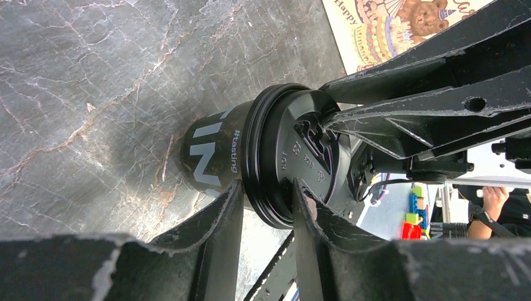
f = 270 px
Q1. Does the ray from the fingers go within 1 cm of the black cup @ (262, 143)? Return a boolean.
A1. False

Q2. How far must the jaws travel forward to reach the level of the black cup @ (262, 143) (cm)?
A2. 1.1

